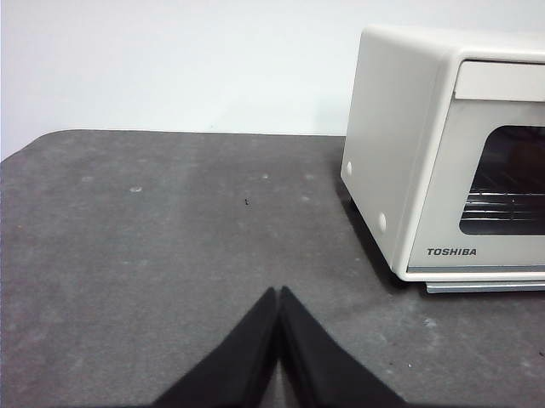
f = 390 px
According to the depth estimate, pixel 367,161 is 0.39 m from the camera.
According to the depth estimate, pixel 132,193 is 0.49 m from the camera.
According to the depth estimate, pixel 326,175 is 0.58 m from the camera.
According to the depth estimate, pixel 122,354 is 0.27 m from the camera.
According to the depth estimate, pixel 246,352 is 0.08 m from the camera.
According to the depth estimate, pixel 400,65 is 0.31 m from the camera.
